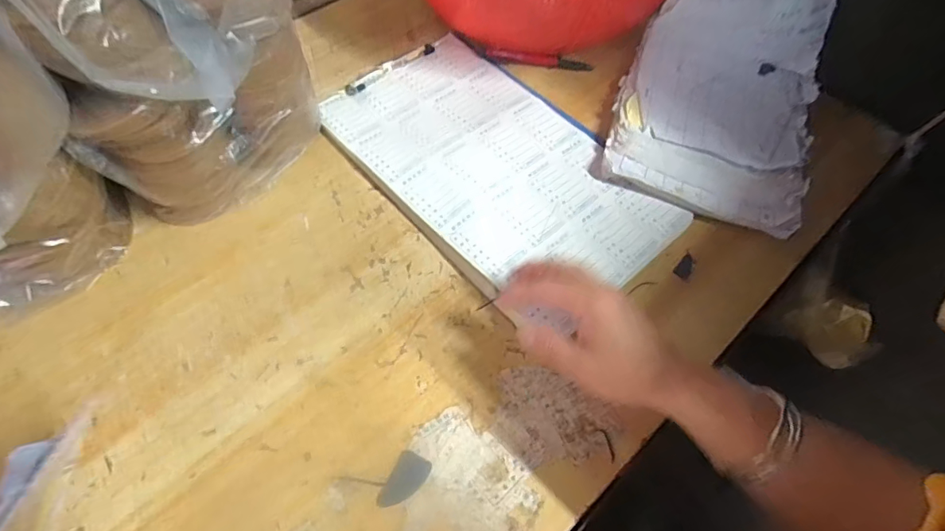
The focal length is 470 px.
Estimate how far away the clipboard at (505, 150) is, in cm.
47.0
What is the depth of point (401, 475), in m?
0.33
